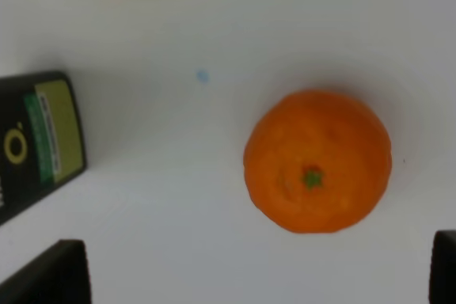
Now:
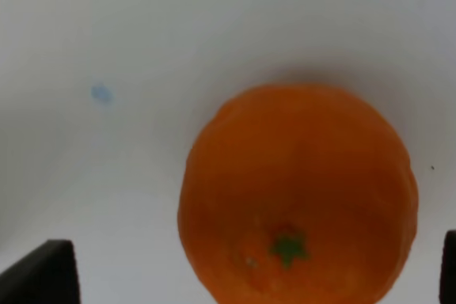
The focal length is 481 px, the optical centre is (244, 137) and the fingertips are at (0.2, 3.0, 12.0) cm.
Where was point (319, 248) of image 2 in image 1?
[330, 182]
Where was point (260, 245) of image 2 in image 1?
[296, 175]
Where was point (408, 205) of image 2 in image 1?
[385, 169]
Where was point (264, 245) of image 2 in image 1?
[298, 176]
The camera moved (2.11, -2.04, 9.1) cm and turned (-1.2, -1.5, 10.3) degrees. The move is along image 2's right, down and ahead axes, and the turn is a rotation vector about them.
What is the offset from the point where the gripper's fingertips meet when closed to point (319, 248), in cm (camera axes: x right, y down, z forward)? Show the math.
Match in image 1: (330, 182)
Lens distortion: small
Corrected for the turn = (330, 182) rotated by (1.2, 1.5, -10.3) degrees = (349, 155)
Disparity in y = 155 - 248 = -93 px
Pixels from centre = 155 - 137 = 18 px
Depth = (focal length * move down - pixels from centre * move ahead) / disparity = (481 * (-2.04) - 18 * 9.1) / (-93) = (-981.24 - 163.8) / (-93) = -1145.04 / (-93) = 12.3 cm
Right of the camera = (x - centre x) * depth / focal length = (319 - 244) * 12.3 / 481 = 1.9 cm
Down from the camera = (y - centre y) * depth / focal length = (248 - 137) * 12.3 / 481 = 2.8 cm
From the fingertips = (right, down, depth) - fingertips = (1.9, 2.8, 12.3) - (0.2, 3.0, 12.0) = (1.7, -0.2, 0.3) cm
Between the fingers? yes
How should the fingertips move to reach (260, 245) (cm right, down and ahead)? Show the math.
Match in image 1: (296, 175)
Lens distortion: small
Corrected for the turn = (296, 175) rotated by (1.2, 1.5, -10.3) degrees = (314, 154)
Disparity in y = 154 - 245 = -91 px
Pixels from centre = 154 - 137 = 17 px
Depth = (focal length * move down - pixels from centre * move ahead) / disparity = (481 * (-2.04) - 17 * 9.1) / (-91) = (-981.24 - 154.7) / (-91) = -1135.94 / (-91) = 12.5 cm
Right of the camera = (x - centre x) * depth / focal length = (260 - 244) * 12.5 / 481 = 0.4 cm
Down from the camera = (y - centre y) * depth / focal length = (245 - 137) * 12.5 / 481 = 2.8 cm
From the fingertips = (right, down, depth) - fingertips = (0.4, 2.8, 12.5) - (0.2, 3.0, 12.0) = (0.2, -0.2, 0.5) cm
Between the fingers? maybe
